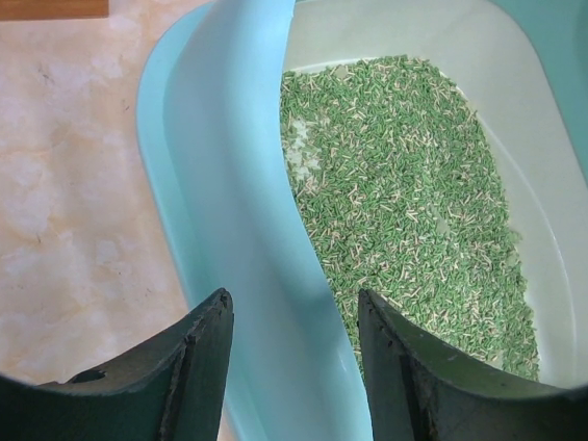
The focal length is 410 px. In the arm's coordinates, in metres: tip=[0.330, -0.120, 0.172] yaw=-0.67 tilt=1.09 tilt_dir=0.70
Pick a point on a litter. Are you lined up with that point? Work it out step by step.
Litter: pixel (403, 206)
Spot straight below the gripper: (296, 300)
Gap right in the image ≈ 0.139 m
Gap up in the image ≈ 0.084 m
Image right, in the arm's axes = (cos(yaw), sin(yaw)) = (cos(-0.67), sin(-0.67)) = (0.784, -0.621)
Image up, in the arm's axes = (-sin(yaw), cos(yaw)) = (0.621, 0.784)
Move = gap right × image right + gap up × image up = 0.139 × (0.784, -0.621) + 0.084 × (0.621, 0.784) = (0.161, -0.020) m
Goal = tip + move = (0.330, -0.120) + (0.161, -0.020) = (0.491, -0.140) m
Length of the move = √(0.161² + (-0.020)²) = 0.162 m
Lined up (within 0.02 m)? 0.162 ≥ 0.02, so no
